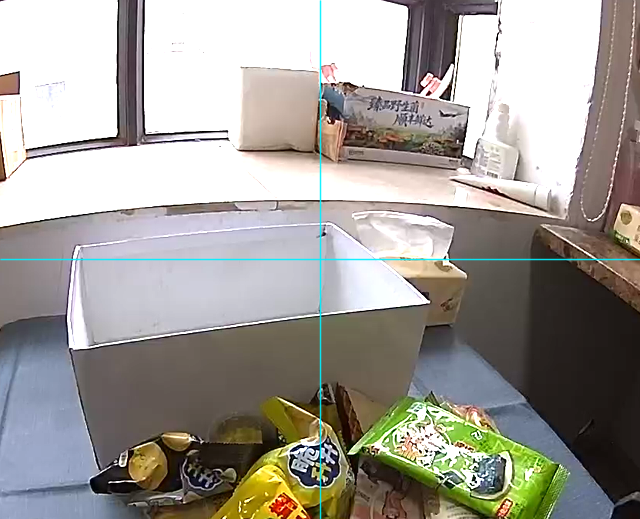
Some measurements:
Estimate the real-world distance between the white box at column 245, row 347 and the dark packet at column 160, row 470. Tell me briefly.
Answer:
Roughly 10.8 centimetres in a straight line.
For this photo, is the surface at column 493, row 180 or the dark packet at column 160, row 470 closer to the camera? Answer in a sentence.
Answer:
The dark packet at column 160, row 470 is nearer.
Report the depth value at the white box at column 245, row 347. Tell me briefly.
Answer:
Roughly 33.5 centimetres from the viewpoint.
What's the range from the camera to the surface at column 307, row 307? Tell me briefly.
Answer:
Roughly 57.6 centimetres.
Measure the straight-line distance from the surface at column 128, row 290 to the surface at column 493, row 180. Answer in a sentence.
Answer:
They're about 70.2 centimetres apart.
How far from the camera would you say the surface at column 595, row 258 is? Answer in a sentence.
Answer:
I'd say 66.3 centimetres.
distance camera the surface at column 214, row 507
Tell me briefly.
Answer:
Roughly 27.7 centimetres from the viewpoint.
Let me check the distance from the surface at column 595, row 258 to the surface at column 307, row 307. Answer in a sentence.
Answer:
That's roughly 46.6 centimetres.
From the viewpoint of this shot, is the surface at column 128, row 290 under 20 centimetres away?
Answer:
nope
